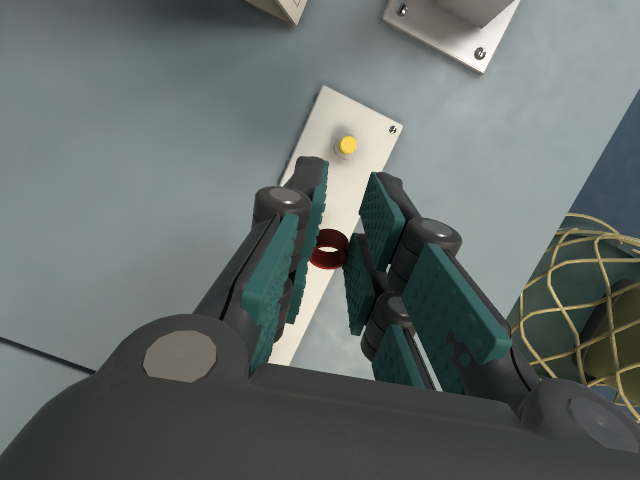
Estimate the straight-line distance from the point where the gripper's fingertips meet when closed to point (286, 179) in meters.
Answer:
0.13

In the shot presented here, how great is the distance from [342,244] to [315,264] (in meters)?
0.02

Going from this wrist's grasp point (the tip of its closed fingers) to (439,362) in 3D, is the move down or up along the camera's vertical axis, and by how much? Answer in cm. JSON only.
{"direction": "down", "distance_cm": 2.8}

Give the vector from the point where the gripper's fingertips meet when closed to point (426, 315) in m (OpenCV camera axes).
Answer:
(0.019, 0.020, -0.052)

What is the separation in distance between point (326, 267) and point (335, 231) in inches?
0.74

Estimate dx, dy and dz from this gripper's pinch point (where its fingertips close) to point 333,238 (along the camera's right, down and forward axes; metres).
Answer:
(-0.001, 0.001, 0.012)

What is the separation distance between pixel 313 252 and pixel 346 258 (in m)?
0.01

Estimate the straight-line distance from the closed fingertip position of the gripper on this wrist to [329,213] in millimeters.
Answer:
126

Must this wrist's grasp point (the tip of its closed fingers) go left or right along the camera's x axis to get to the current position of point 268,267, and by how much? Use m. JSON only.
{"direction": "left", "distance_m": 0.017}

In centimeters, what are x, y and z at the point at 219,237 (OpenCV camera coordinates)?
(-8.3, -0.2, 26.0)

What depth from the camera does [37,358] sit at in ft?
0.89

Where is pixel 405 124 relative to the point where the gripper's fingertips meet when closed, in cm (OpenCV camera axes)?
(6.1, -9.1, 12.3)

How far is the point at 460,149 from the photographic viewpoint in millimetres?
257

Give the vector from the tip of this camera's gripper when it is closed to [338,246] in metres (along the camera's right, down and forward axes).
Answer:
(0.001, 0.004, 0.011)

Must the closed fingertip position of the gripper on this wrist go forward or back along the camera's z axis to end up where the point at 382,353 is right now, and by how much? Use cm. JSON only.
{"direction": "back", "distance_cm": 3.0}

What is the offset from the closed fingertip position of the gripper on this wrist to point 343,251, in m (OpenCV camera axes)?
(0.004, 0.006, 0.012)

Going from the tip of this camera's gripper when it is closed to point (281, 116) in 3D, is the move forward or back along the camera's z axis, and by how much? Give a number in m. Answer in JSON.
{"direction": "forward", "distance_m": 0.117}

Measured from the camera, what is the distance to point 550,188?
10.49 inches

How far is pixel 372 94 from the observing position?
0.25 metres

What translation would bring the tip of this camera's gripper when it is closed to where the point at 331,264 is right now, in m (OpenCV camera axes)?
(-0.001, 0.013, 0.022)
